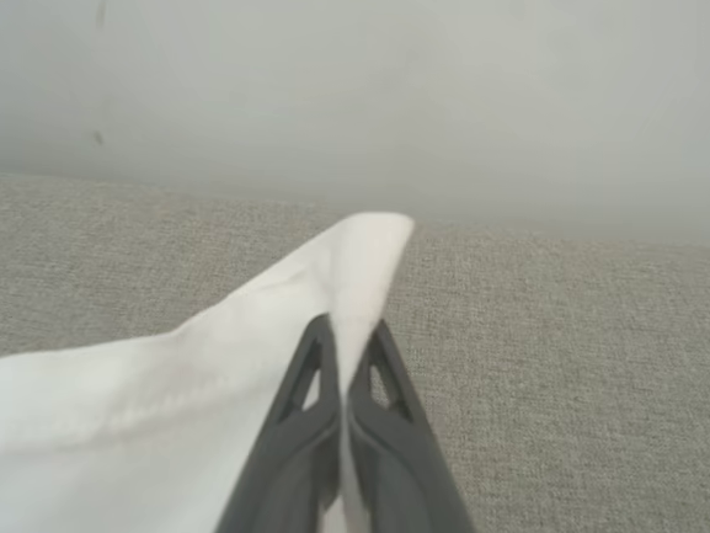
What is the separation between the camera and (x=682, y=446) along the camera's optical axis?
0.534 ft

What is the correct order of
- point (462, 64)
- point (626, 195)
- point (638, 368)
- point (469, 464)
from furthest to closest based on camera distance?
point (626, 195) → point (462, 64) → point (638, 368) → point (469, 464)

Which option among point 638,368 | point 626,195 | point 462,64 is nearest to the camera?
point 638,368

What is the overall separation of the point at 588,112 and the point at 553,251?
0.558ft

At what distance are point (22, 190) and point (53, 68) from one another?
181mm

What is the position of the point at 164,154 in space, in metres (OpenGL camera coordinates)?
(-0.130, 0.076, -0.420)

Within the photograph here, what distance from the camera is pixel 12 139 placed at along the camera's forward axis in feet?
1.41

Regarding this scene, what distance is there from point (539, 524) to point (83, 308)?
0.486ft

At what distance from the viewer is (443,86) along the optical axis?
14.25 inches

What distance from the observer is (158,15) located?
0.35 metres

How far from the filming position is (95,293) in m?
0.20

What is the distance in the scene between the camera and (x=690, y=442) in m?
0.16

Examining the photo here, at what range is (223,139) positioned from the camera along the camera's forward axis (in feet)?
1.33

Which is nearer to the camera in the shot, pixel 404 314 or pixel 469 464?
pixel 469 464

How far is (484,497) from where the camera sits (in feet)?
0.49

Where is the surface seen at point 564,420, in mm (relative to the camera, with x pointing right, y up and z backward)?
(59, -43, -167)

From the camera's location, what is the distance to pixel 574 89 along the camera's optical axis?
0.35 meters

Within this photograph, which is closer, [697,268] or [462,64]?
[697,268]

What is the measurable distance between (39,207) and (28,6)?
0.19 meters

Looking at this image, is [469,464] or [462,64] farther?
[462,64]

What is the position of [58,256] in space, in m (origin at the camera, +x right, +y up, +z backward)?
(-0.102, 0.003, -0.209)

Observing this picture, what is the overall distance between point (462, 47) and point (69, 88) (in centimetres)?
24.6

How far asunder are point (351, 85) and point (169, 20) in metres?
0.11
